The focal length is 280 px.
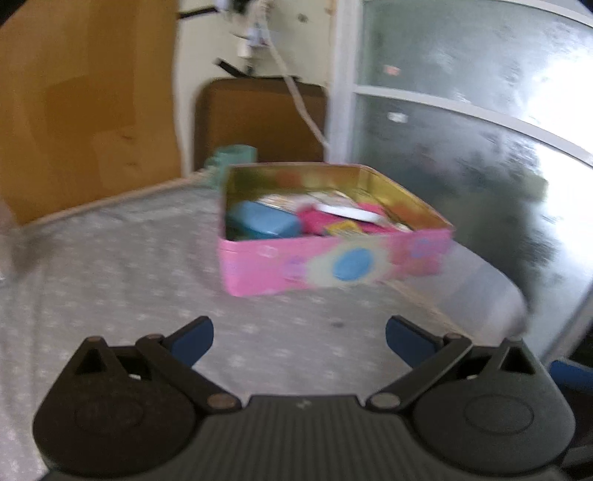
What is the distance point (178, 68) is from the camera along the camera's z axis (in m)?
0.409

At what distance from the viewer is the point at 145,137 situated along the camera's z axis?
17.20 inches

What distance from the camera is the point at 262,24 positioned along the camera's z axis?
0.412 m

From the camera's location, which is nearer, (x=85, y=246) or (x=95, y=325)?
(x=95, y=325)

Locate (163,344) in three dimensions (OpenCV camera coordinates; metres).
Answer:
(-0.053, 0.035, 0.091)

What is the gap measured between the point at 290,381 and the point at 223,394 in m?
0.175

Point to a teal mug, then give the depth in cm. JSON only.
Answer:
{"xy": [234, 159], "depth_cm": 52.3}

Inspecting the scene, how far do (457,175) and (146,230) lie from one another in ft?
1.966

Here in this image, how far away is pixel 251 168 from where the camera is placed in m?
0.518

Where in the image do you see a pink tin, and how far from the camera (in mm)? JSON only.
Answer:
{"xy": [334, 259], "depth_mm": 301}

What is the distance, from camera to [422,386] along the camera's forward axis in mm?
63

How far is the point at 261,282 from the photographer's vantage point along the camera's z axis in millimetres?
295

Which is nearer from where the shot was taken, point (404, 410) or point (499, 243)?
point (404, 410)

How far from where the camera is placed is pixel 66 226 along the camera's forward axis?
387mm

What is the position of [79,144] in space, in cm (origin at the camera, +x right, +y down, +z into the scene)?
(-40.4, -19.3, 34.8)

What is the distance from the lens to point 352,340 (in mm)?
260

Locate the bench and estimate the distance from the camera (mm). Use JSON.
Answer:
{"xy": [111, 266], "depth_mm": 328}

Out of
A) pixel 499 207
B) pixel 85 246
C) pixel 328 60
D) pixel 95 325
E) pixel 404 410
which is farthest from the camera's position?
pixel 328 60

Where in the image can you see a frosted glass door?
(482, 111)

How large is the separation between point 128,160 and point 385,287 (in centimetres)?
50.1

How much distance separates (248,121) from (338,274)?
1.346ft
